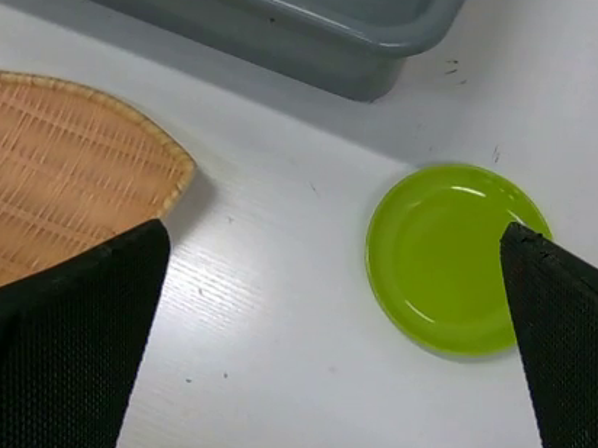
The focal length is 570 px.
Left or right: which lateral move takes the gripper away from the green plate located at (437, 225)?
left
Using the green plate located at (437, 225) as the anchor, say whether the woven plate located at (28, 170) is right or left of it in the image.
left
